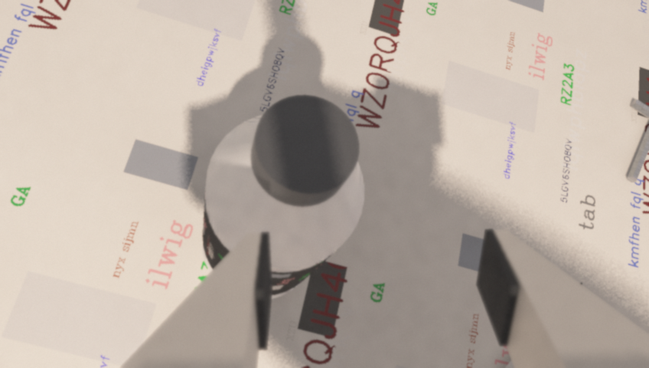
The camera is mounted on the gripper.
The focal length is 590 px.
(1) Please tell me the depth of the bottle at x=285, y=187 as seen from the camera.
Solution: approximately 6.4 inches
(2) distance from camera to the hex key at x=644, y=145?
Solution: approximately 13.7 inches
(3) I want the one farther from the camera, the spot at x=329, y=162 or the spot at x=464, y=264.
Solution: the spot at x=464, y=264
